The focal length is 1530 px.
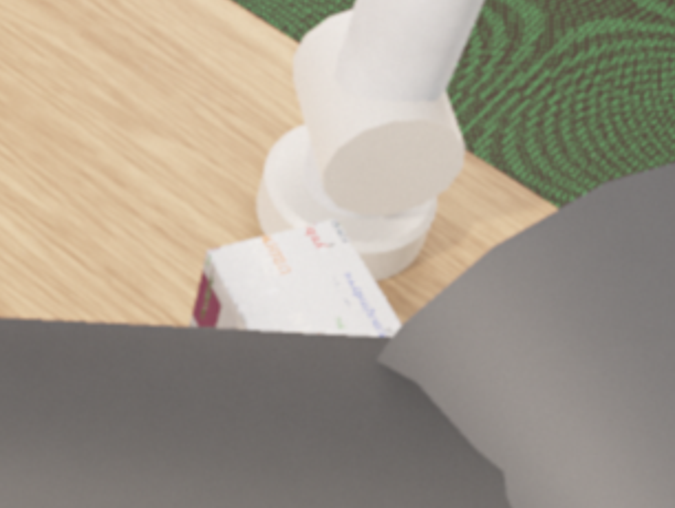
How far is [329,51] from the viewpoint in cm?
81.5

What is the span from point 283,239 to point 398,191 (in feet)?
0.596

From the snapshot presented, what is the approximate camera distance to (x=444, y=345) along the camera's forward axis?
10.89 inches

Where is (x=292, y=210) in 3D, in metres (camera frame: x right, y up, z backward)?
(-0.025, 0.024, -0.848)

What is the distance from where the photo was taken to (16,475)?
0.278 meters

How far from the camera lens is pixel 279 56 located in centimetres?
97.6

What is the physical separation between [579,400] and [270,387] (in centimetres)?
5.7

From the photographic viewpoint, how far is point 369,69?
77.6 cm

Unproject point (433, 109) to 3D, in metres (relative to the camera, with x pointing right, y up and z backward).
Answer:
(0.049, 0.074, -0.792)

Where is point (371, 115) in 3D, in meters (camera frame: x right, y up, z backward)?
(0.017, 0.070, -0.781)

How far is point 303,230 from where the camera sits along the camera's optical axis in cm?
65.7

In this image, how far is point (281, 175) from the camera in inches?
33.97

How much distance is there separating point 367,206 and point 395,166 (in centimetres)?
3.3

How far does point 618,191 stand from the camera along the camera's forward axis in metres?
0.277

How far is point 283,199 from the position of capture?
852 mm
